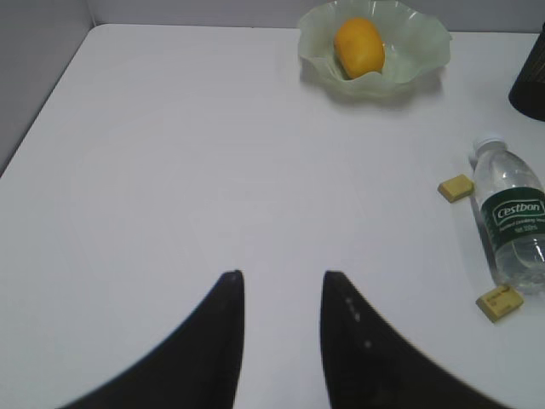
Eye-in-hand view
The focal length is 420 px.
<question>Teleop here, how wide is the yellow mango so I can set the jaws? Round it. Say it as you would aloud.</question>
<answer>six centimetres</answer>
<question>What's the distance to the bottle near 509,196 from the camera position? Round it. Say it as you would aloud.</question>
<answer>thirty-nine centimetres</answer>
<question>Estimate how far from the lens the yellow mango is. Round it. Say it as you would aloud.</question>
<answer>fifty-six centimetres</answer>
<question>What is the true 3D distance from the yellow mango near 358,42 to the bottle near 509,196? Round it. Say it as you would aloud.</question>
<answer>twenty-nine centimetres</answer>
